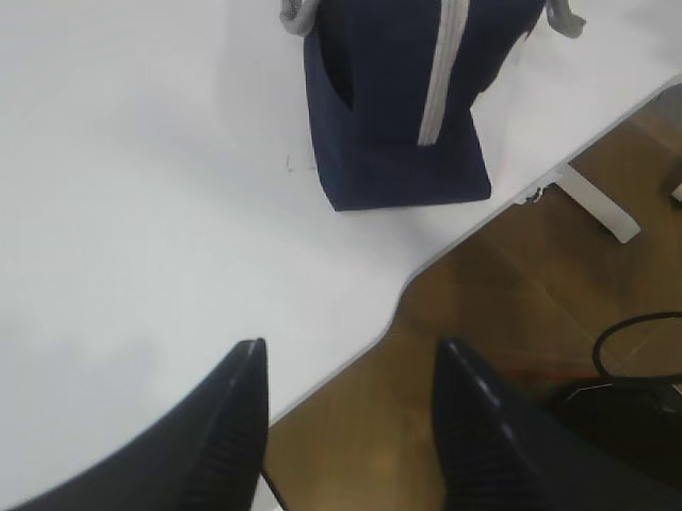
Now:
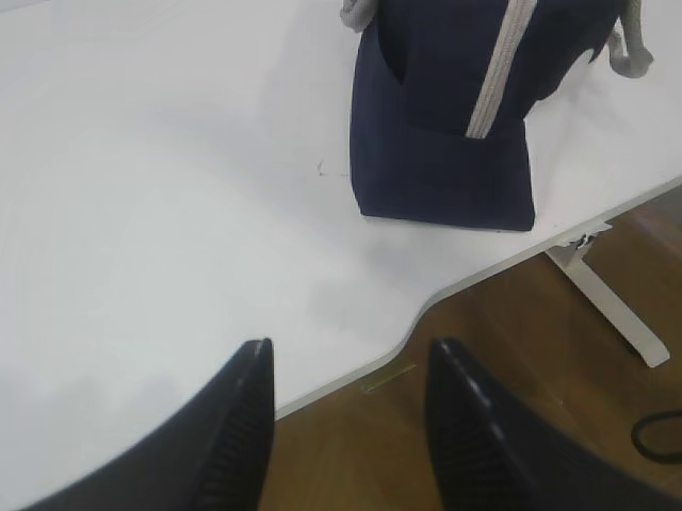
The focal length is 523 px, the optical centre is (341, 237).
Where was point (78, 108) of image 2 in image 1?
[37, 138]
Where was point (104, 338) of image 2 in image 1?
[128, 369]
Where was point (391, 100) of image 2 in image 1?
[343, 118]
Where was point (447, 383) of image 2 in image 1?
on the gripper
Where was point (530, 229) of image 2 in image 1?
[488, 197]
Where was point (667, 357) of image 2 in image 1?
[638, 230]
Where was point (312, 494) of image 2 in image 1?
[334, 411]
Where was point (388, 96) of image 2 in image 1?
[339, 115]
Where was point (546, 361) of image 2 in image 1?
[526, 255]
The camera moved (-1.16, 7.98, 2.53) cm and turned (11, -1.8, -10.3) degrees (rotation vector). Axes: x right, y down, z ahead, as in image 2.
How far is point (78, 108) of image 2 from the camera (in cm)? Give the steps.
Match in image 1: (37, 138)
Lens distortion: small
Corrected for the turn = (37, 138) rotated by (-11, 1.8, 10.3) degrees = (79, 191)
Parallax in y = 191 - 108 = 83 px
Pixels from centre = 191 - 237 = -46 px
Depth = (focal length * move down - pixels from centre * move ahead) / parallax = (523 * 7.98 - (-46) * 2.53) / 83 = (4173.54 - (-116.38)) / 83 = 4289.92 / 83 = 51.7 cm
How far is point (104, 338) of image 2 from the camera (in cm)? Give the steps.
Match in image 1: (128, 369)
Lens distortion: small
Corrected for the turn = (128, 369) rotated by (-11, 1.8, 10.3) degrees = (104, 437)
Parallax in y = 437 - 338 = 99 px
Pixels from centre = 437 - 237 = 200 px
Depth = (focal length * move down - pixels from centre * move ahead) / parallax = (523 * 7.98 - 200 * 2.53) / 99 = (4173.54 - 506) / 99 = 3667.54 / 99 = 37.0 cm
